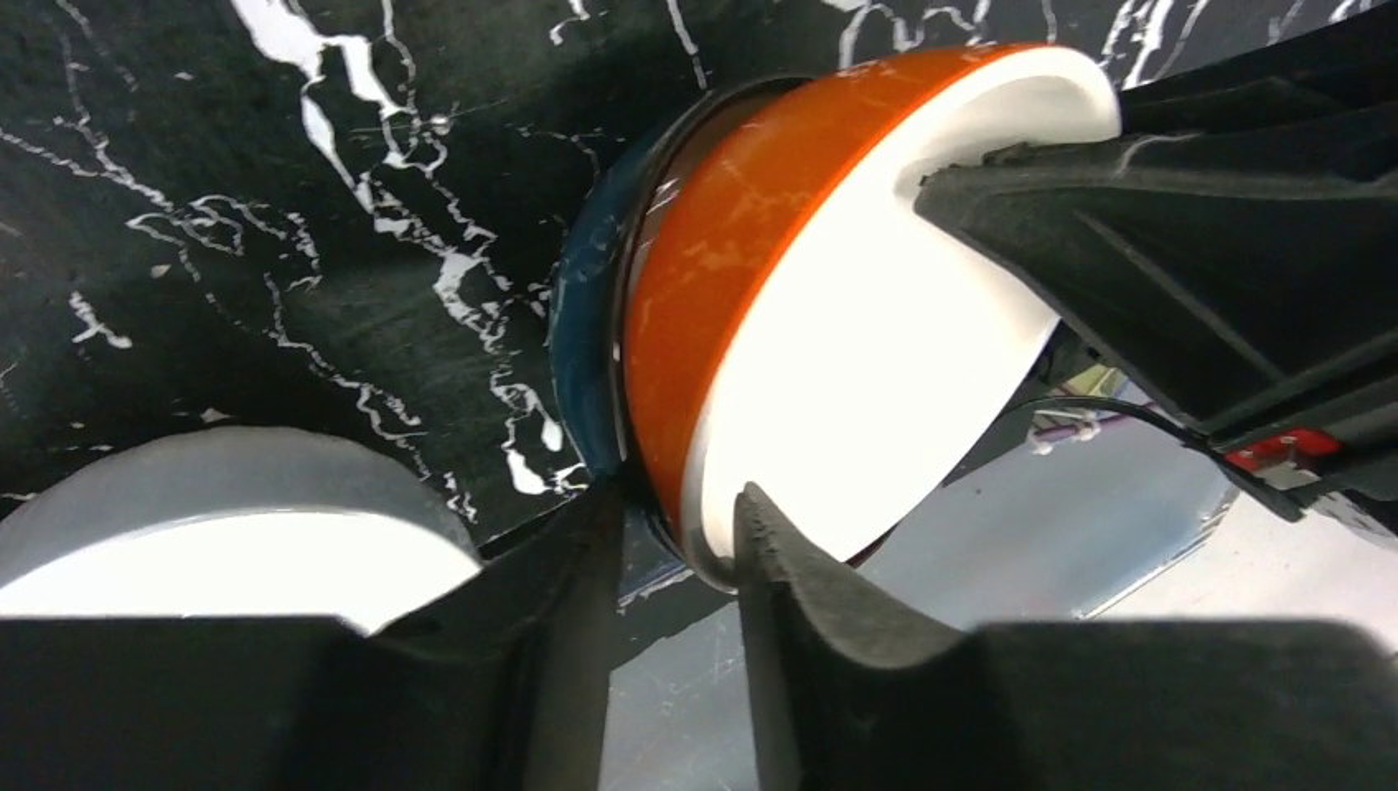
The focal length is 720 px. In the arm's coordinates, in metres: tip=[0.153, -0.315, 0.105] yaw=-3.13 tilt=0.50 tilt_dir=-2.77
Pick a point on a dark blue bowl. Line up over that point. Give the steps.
Dark blue bowl: at (586, 330)
Spot straight below the gripper: (538, 286)
Error right in the image ≈ -0.008 m (measured in the arm's xy plane; from this camera angle, the point appears right of the landing spot)
Error up in the image ≈ 0.027 m (measured in the arm's xy plane; from this camera angle, the point appears below the landing spot)
Image right, in the arm's axes = (cos(yaw), sin(yaw)) = (cos(-3.13), sin(-3.13)) = (-1.000, -0.012)
Image up, in the arm's axes = (-sin(yaw), cos(yaw)) = (0.012, -1.000)
Move = error right × image right + error up × image up = -0.008 × (-1.000, -0.012) + 0.027 × (0.012, -1.000) = (0.008, -0.027) m
New position = tip + move = (0.153, -0.315) + (0.008, -0.027) = (0.161, -0.342) m
Distance to move = √(0.008² + (-0.027)²) = 0.028 m
Lined up to begin with (within 0.02 m)? 0.028 ≥ 0.02, so no
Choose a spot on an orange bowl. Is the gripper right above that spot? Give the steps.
Orange bowl: at (742, 282)
Spot straight below the gripper: (538, 286)
Error right in the image ≈ 0.007 m
Error up in the image ≈ 0.053 m
Image right, in the arm's axes = (cos(yaw), sin(yaw)) = (cos(-3.13), sin(-3.13)) = (-1.000, -0.012)
Image up, in the arm's axes = (-sin(yaw), cos(yaw)) = (0.012, -1.000)
Move = error right × image right + error up × image up = 0.007 × (-1.000, -0.012) + 0.053 × (0.012, -1.000) = (-0.006, -0.053) m
New position = tip + move = (0.153, -0.315) + (-0.006, -0.053) = (0.147, -0.368) m
Distance to move = √((-0.006)² + (-0.053)²) = 0.053 m
Lined up (within 0.02 m)? 0.053 ≥ 0.02, so no
